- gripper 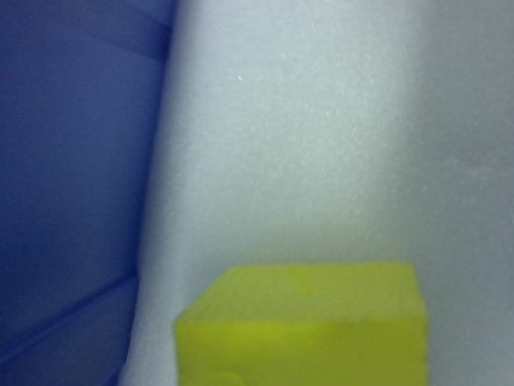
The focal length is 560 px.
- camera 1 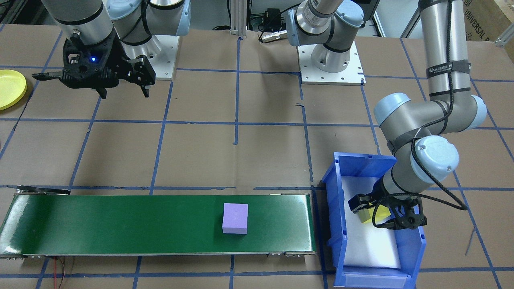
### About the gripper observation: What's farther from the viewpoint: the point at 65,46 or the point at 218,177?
point at 218,177

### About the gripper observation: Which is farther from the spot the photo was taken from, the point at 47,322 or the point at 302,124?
point at 302,124

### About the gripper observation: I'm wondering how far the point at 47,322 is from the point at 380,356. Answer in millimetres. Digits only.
87

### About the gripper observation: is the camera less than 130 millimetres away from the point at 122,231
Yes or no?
no

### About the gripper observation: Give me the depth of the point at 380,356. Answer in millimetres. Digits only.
133

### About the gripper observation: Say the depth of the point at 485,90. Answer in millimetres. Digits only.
172

